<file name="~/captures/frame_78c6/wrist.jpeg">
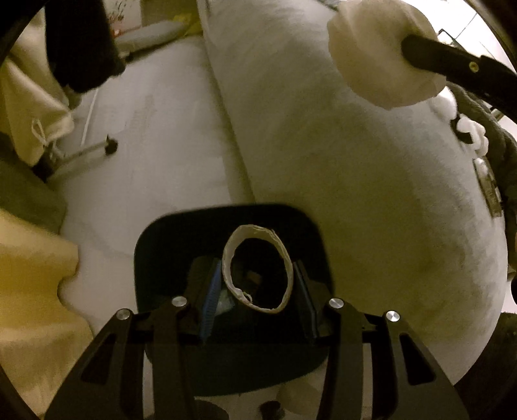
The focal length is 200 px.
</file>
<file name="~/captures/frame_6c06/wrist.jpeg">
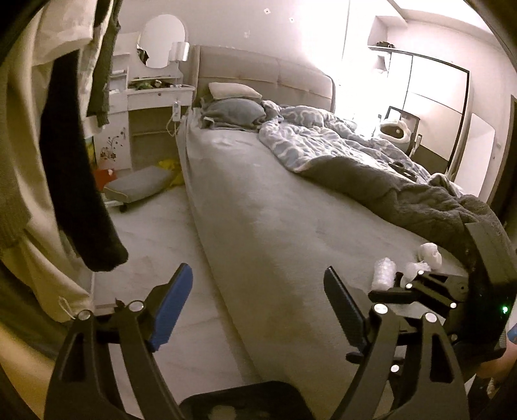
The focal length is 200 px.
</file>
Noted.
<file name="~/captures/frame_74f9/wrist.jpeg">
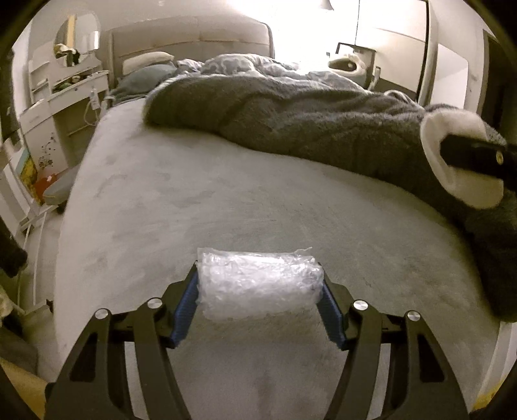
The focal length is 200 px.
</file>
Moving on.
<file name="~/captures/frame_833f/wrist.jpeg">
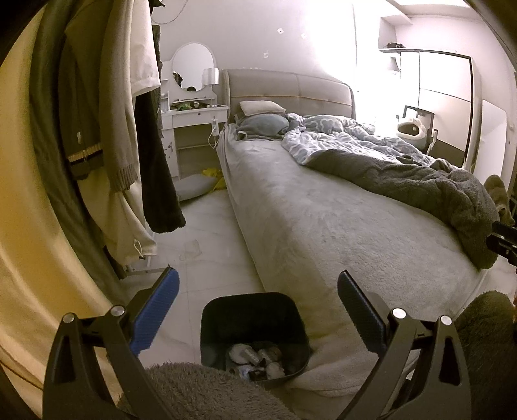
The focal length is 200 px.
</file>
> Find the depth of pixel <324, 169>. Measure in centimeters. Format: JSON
{"answer_cm": 70.7}
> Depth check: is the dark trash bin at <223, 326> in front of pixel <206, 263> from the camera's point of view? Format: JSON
{"answer": true}
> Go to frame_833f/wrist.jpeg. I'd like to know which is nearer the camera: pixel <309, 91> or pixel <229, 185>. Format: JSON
{"answer": "pixel <229, 185>"}
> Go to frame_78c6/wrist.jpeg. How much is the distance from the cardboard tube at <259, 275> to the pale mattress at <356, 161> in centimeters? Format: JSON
{"answer_cm": 15.2}
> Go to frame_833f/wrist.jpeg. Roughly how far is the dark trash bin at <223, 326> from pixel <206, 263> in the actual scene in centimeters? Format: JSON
{"answer_cm": 47.6}
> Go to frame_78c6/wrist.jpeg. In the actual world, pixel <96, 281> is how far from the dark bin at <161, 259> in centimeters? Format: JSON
{"answer_cm": 41.0}
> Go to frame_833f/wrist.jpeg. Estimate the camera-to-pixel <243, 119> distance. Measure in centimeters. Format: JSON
{"answer_cm": 147.8}
